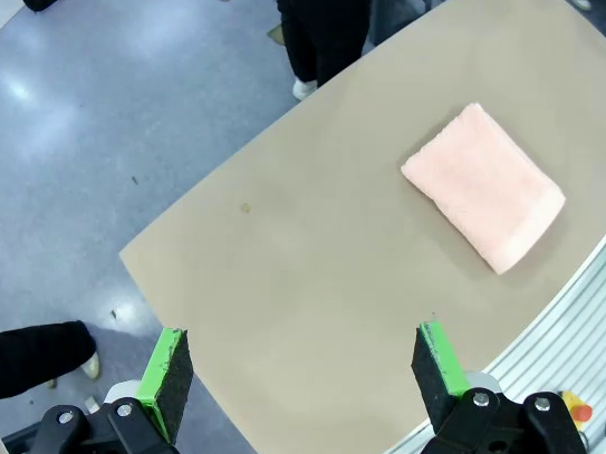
Looking at this photo, what's the depth of the surface at (278,135)?
A: 1.39 metres
B: 0.76 metres
-> B
How far is the surface at (335,340) from me, looking through this camera?
A: 0.32 metres
B: 0.67 metres
-> B
Measure how far the surface at (250,375) and the surface at (474,345) are from each other.
A: 0.39 metres
B: 0.20 metres
-> A
Say the depth of the surface at (474,345).
A: 6.00 metres
B: 0.64 metres
C: 2.84 metres
D: 1.35 metres
-> B
What's the distance to the surface at (65,35) from the camera position?
A: 3.51 metres
B: 0.75 metres
C: 2.10 metres
D: 1.25 metres
-> C
Farther one, the surface at (112,60) or the surface at (278,209)?
A: the surface at (112,60)
B: the surface at (278,209)
-> A
Give me the range from the camera to the surface at (250,375).
A: 1.25 metres
B: 2.31 metres
C: 0.68 metres
-> C
